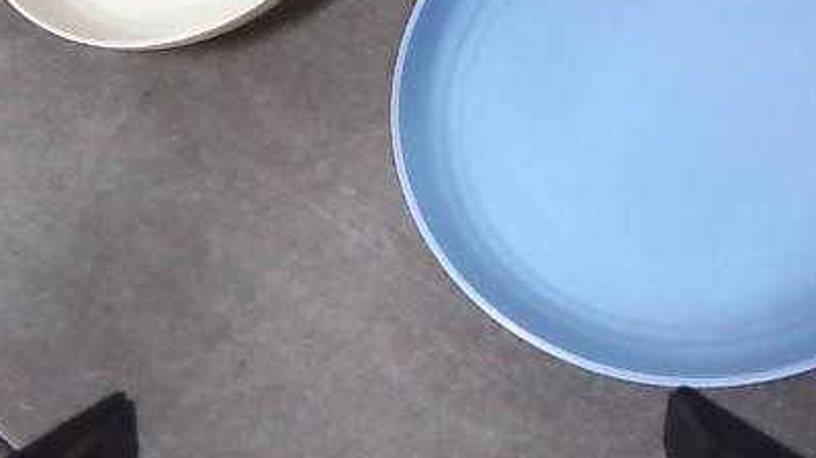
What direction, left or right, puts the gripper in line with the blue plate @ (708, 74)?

right

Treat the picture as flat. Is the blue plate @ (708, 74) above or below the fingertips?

above

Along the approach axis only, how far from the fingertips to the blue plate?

21.7 cm

